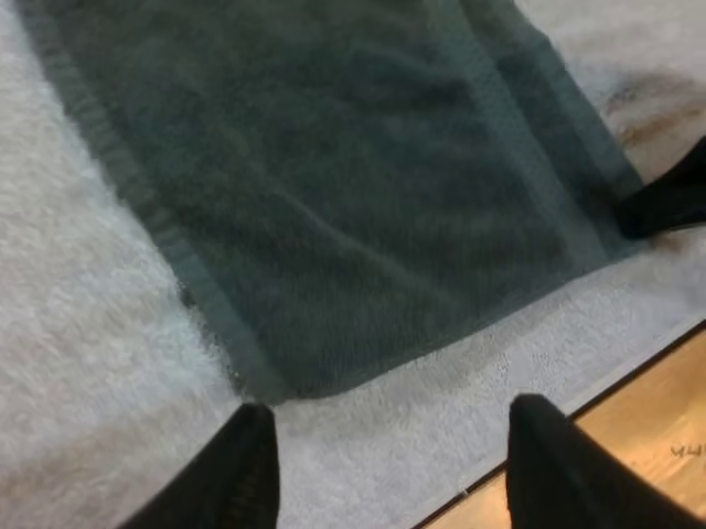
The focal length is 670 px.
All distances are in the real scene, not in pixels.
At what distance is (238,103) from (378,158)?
0.08 metres

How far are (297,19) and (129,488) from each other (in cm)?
25.4

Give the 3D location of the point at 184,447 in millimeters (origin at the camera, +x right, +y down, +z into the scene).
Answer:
(-79, 74, 293)

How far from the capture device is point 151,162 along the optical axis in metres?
0.32

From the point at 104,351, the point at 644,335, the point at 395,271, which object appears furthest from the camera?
the point at 644,335

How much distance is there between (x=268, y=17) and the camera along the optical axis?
36.5 cm

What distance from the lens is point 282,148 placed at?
34.8 cm

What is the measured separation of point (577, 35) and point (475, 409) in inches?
10.48

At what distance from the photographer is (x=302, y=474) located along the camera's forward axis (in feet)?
1.02

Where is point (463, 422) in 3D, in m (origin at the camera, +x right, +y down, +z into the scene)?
(0.050, 0.076, 0.349)

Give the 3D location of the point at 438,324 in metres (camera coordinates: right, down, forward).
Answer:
(0.038, 0.025, 0.357)

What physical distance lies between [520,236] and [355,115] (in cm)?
11.8

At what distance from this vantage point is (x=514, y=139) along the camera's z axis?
0.41m

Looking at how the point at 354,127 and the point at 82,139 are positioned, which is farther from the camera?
the point at 354,127

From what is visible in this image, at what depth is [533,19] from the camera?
1.449ft

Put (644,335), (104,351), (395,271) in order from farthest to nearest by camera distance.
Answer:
1. (644,335)
2. (395,271)
3. (104,351)

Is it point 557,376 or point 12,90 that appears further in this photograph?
point 557,376

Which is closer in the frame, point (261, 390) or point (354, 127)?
point (261, 390)

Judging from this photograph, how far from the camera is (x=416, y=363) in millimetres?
347

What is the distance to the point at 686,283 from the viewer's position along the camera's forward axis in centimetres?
43.7

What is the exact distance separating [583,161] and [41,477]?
0.34 m

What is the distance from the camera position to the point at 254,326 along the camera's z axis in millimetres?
318

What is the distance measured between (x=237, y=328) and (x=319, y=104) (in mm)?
132
